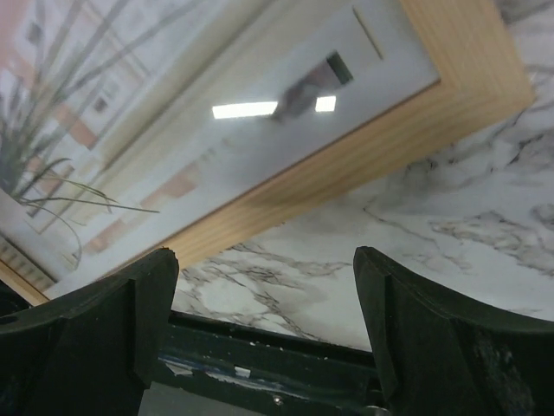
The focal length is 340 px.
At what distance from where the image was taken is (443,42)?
0.119 metres

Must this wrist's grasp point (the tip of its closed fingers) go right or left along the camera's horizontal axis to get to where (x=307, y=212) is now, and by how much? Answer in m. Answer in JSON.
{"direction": "right", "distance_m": 0.021}

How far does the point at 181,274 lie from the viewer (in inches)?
10.19

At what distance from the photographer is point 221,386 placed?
34.9cm

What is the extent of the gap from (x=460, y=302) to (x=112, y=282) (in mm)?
96

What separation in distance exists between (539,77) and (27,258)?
0.415 meters

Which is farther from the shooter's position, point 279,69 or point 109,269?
point 109,269

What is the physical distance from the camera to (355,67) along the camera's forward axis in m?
0.135

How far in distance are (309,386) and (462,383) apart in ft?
0.847

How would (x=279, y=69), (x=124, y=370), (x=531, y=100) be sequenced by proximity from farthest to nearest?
(x=279, y=69) → (x=531, y=100) → (x=124, y=370)

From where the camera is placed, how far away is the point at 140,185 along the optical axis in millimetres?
218

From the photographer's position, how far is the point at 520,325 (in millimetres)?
63

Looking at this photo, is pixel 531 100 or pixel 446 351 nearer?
pixel 446 351

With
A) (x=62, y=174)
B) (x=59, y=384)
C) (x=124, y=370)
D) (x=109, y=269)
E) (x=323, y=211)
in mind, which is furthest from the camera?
(x=109, y=269)

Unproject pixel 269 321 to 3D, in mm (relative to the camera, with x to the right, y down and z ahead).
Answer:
(-7, 84, 256)

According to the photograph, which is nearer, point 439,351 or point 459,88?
point 439,351

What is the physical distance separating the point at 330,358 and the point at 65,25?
27.0cm

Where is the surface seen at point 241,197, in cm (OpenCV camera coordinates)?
(-2.1, -0.7, 19.2)

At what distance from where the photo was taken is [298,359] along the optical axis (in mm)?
275

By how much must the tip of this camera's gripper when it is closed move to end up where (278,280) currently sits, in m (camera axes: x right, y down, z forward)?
(0.005, 0.027, 0.076)

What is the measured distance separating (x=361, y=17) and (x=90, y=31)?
5.16 inches

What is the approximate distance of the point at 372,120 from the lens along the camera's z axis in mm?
144

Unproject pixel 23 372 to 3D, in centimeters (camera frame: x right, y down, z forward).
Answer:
(-4.6, 2.9, 6.1)

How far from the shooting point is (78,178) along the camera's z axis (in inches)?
9.24

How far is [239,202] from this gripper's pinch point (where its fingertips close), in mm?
53

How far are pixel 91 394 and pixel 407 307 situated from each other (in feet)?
0.274

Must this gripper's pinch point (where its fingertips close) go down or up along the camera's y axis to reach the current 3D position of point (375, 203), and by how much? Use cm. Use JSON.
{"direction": "up", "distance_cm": 2.3}
